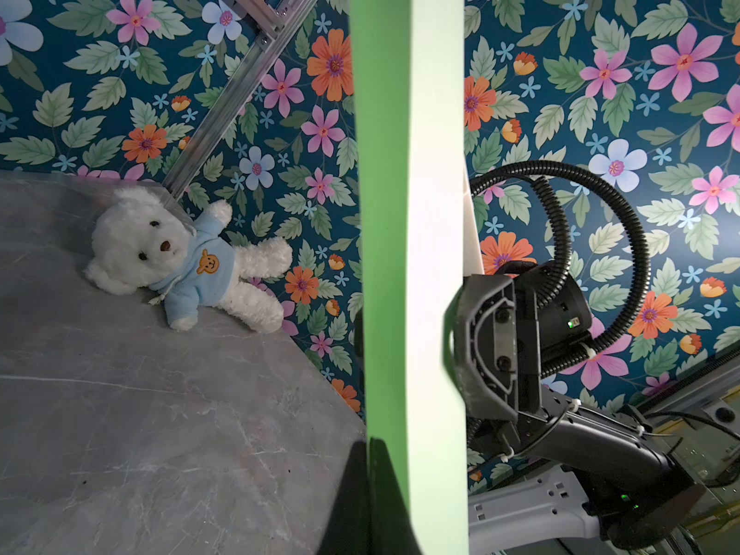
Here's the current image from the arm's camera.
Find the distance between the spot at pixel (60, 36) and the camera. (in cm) 40.4cm
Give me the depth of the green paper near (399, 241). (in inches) 3.0in
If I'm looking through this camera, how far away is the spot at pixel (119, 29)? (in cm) 44.3cm
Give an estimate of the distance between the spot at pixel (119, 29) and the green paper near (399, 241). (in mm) 606mm
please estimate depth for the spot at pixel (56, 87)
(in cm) 44.2cm
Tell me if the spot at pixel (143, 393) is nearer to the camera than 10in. no
